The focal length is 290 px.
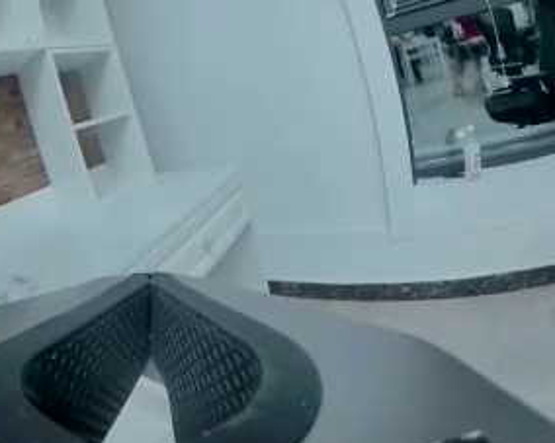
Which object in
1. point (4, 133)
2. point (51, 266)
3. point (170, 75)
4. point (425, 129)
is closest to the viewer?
point (51, 266)

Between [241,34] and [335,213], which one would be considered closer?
[241,34]

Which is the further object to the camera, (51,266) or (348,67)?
(348,67)

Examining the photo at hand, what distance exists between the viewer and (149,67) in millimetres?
1030

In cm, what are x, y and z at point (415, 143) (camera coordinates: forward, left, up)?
(130.2, -60.7, 30.1)

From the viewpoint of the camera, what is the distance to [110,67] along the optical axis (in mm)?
787

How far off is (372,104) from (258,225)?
646 millimetres

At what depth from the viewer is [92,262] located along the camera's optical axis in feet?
1.511

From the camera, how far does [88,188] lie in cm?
72.9

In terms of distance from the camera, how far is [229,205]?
2.619 feet

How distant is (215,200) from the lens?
2.402ft

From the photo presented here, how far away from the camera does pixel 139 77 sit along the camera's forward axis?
1.056 m

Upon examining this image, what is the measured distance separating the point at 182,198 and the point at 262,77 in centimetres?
56.5

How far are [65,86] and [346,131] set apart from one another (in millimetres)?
1042

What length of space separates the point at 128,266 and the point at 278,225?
0.855 m

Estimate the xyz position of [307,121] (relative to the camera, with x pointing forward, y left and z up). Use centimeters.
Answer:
(104.7, -11.9, 34.2)

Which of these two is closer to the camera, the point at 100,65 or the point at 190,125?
the point at 100,65

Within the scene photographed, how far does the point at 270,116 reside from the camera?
1057mm

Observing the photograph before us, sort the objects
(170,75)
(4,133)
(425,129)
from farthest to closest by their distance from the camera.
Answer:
(425,129) → (170,75) → (4,133)

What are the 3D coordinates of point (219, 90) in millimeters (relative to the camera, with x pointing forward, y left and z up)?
(1038, 198, 488)

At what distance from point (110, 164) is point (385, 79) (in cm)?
102.0

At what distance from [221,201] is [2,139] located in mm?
749

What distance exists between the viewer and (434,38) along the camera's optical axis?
1070mm
